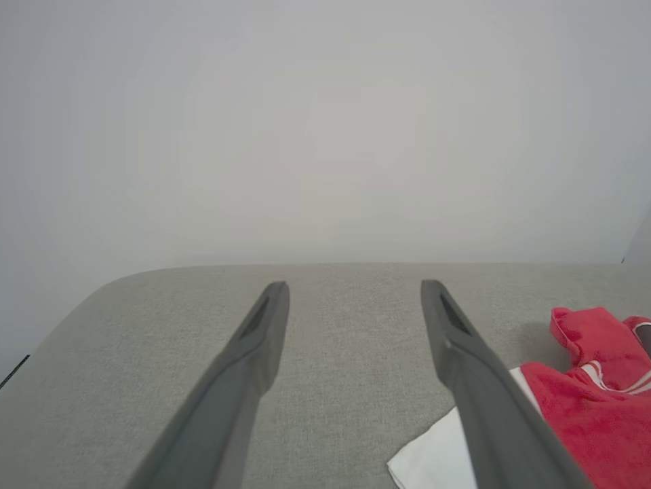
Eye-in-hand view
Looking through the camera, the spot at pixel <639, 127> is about 532 mm away.
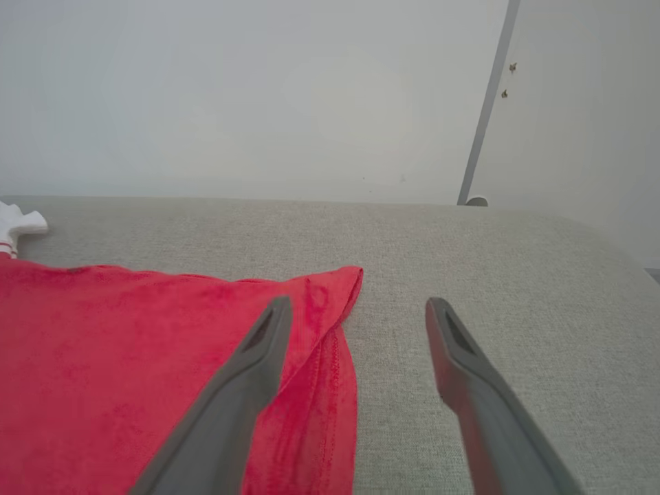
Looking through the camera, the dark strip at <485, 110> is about 495 mm away.
